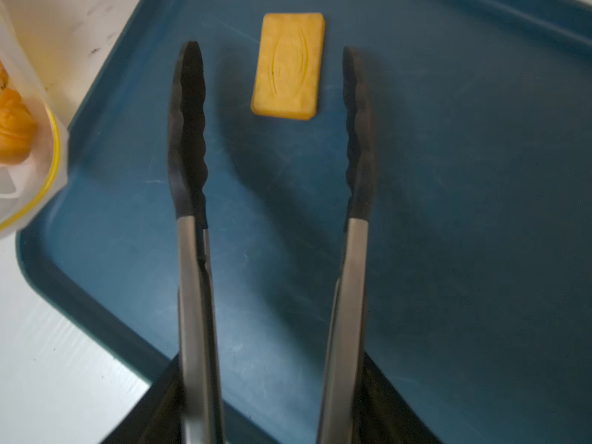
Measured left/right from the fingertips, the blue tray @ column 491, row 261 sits 114 mm to the right.
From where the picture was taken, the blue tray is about 127 mm away.
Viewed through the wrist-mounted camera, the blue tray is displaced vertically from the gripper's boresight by 13 mm up.
